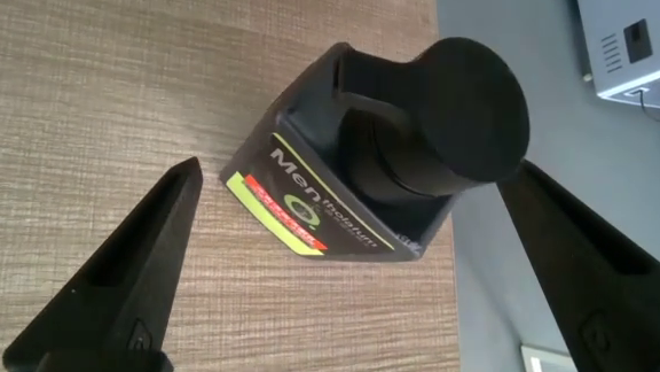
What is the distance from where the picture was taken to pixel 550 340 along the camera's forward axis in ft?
4.49

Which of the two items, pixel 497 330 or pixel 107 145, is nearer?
pixel 107 145

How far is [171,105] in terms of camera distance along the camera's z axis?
0.18 metres

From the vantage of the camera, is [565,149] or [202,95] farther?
[565,149]

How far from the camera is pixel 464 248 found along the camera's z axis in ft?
4.12

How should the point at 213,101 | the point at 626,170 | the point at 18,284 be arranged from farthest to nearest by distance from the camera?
1. the point at 626,170
2. the point at 213,101
3. the point at 18,284

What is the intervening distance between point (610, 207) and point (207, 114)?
1981 millimetres

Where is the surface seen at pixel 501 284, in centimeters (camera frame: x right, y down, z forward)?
(59.1, 33.9, 130.4)

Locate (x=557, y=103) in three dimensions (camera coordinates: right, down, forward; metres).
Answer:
(0.987, -0.357, 1.644)

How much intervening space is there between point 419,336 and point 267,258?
0.347 ft

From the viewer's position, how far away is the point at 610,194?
5.563 ft

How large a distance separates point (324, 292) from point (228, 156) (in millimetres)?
89

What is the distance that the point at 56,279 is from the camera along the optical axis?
151mm

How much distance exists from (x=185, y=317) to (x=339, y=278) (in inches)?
3.23

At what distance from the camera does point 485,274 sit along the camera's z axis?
127.8cm

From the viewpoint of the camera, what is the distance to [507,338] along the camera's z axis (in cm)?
127.6

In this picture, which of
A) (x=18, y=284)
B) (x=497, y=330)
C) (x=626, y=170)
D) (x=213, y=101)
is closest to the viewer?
(x=18, y=284)

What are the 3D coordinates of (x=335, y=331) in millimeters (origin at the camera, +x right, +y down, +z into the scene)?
(2, 78, 201)

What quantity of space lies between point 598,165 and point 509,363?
3.314 feet

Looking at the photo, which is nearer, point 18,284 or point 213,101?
point 18,284

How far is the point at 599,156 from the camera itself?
171.4 centimetres

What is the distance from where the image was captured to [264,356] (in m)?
0.18

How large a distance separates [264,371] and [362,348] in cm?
5.6
